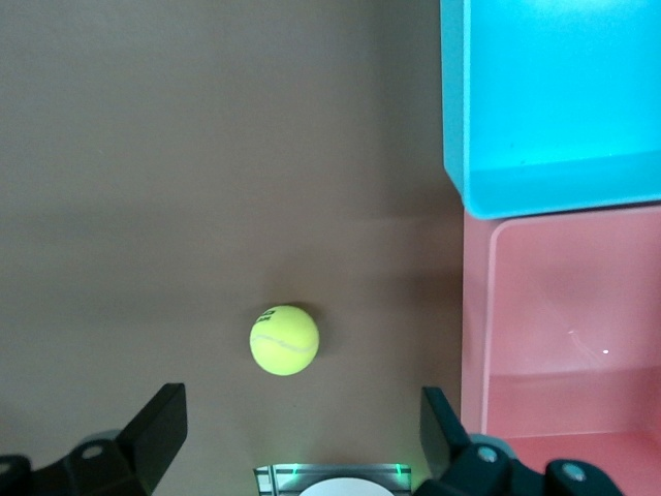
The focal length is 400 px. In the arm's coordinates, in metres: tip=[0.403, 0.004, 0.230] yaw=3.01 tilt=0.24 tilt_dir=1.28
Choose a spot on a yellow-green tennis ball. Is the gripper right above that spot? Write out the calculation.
Yellow-green tennis ball: pixel (283, 335)
Going straight down, the gripper lands at: (328, 227)
Gap right in the image ≈ -0.043 m
Gap up in the image ≈ -0.095 m
Image right, in the arm's axes = (cos(yaw), sin(yaw)) = (cos(3.01), sin(3.01)) = (-0.991, 0.131)
Image up, in the arm's axes = (-sin(yaw), cos(yaw)) = (-0.131, -0.991)
Move = gap right · image right + gap up · image up = -0.043 · (-0.991, 0.131) + (-0.095) · (-0.131, -0.991) = (0.055, 0.089) m
New position = tip + move = (0.403, 0.004) + (0.055, 0.089) = (0.458, 0.093) m
Length of the move = √(0.055² + 0.089²) = 0.105 m
Lined up (within 0.02 m)? 0.105 ≥ 0.02, so no
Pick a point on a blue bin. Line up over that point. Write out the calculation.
Blue bin: pixel (552, 82)
Going straight down, the gripper lands at: (328, 227)
Gap right in the image ≈ 0.189 m
Gap up in the image ≈ 0.127 m
Image right, in the arm's axes = (cos(yaw), sin(yaw)) = (cos(3.01), sin(3.01)) = (-0.991, 0.131)
Image up, in the arm's axes = (-sin(yaw), cos(yaw)) = (-0.131, -0.991)
Move = gap right · image right + gap up · image up = 0.189 · (-0.991, 0.131) + 0.127 · (-0.131, -0.991) = (-0.204, -0.101) m
New position = tip + move = (0.403, 0.004) + (-0.204, -0.101) = (0.199, -0.097) m
Length of the move = √((-0.204)² + (-0.101)²) = 0.228 m
Already lined up (within 0.02 m)? 0.228 ≥ 0.02, so no
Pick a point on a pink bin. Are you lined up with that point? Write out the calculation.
Pink bin: pixel (561, 381)
Going straight down, the gripper lands at: (328, 227)
Gap right in the image ≈ 0.256 m
Gap up in the image ≈ -0.181 m
Image right, in the arm's axes = (cos(yaw), sin(yaw)) = (cos(3.01), sin(3.01)) = (-0.991, 0.131)
Image up, in the arm's axes = (-sin(yaw), cos(yaw)) = (-0.131, -0.991)
Move = gap right · image right + gap up · image up = 0.256 · (-0.991, 0.131) + (-0.181) · (-0.131, -0.991) = (-0.230, 0.213) m
New position = tip + move = (0.403, 0.004) + (-0.230, 0.213) = (0.173, 0.217) m
Length of the move = √((-0.230)² + 0.213²) = 0.313 m
Lined up (within 0.02 m)? 0.313 ≥ 0.02, so no
